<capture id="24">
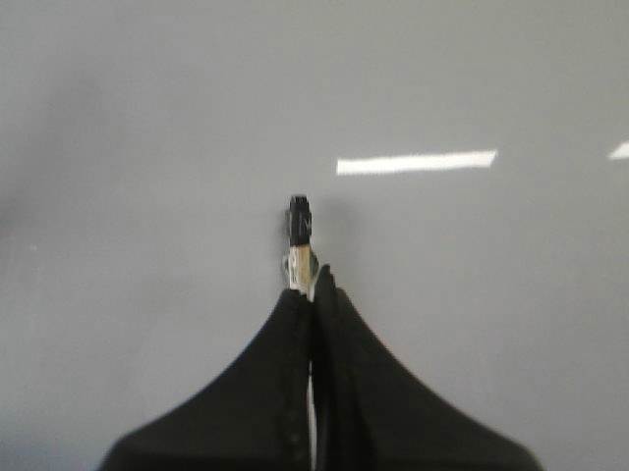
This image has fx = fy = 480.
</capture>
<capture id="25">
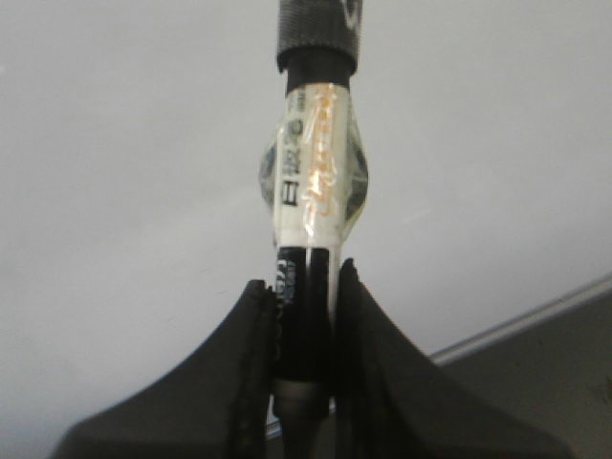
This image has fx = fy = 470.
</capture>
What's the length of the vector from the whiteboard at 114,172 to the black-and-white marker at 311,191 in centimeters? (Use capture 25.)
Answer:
Around 24.1 centimeters.
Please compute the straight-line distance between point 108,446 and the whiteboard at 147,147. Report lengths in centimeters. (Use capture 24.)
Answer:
Looks like 25.4 centimeters.
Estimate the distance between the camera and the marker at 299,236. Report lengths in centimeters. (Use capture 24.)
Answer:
Its depth is about 38.3 centimeters.
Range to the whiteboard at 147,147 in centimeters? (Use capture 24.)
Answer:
I'd estimate 39.3 centimeters.
